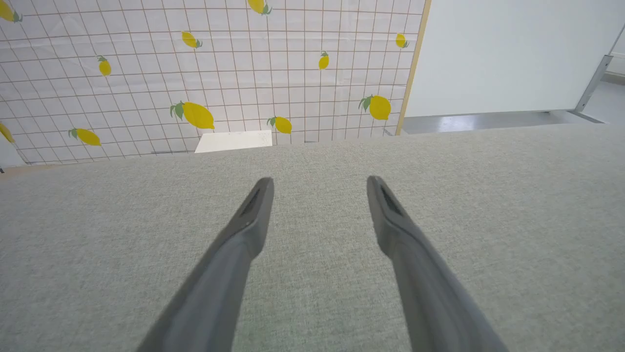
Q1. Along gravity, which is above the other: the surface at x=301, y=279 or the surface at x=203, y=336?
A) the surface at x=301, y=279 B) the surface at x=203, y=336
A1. B

